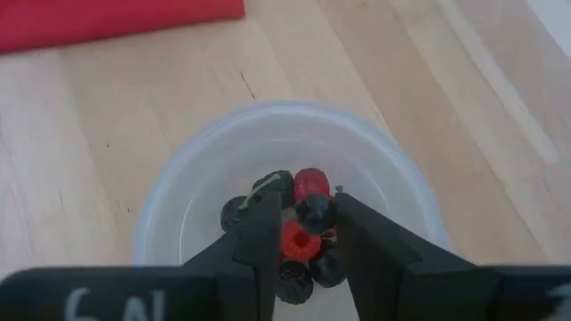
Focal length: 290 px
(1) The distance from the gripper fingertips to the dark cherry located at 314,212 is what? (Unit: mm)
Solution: Close to 15 millimetres.
